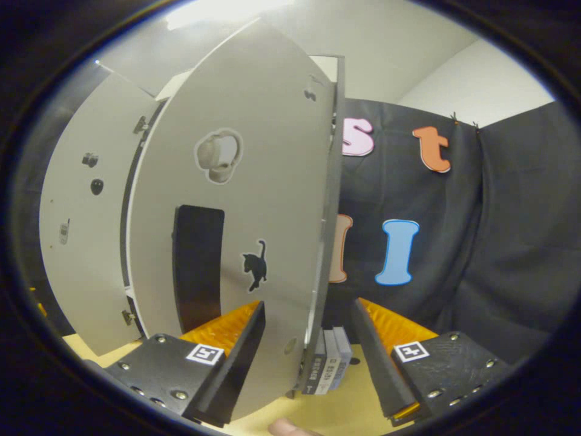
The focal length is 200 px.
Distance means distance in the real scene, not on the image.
Input: How far from the point at (396, 146) is the point at (441, 267)?
Output: 66.3 cm.
Input: Determine whether the point at (356, 151) is positioned farther from the camera than the point at (307, 97).
Output: Yes.
Input: Is it the case that the point at (327, 196) is closer to the camera than the point at (441, 267)?
Output: Yes.
Input: Find the real distance, not the image one, between the point at (327, 196) and the point at (385, 242).
Output: 55.5 cm.
Input: I want to know how far the point at (385, 242) is from the camera.
Output: 72.5 cm.
Input: How much distance separates the camera from the point at (414, 245)?
Output: 69.0 cm.
Input: the depth at the point at (396, 146)?
Output: 73.5 cm.
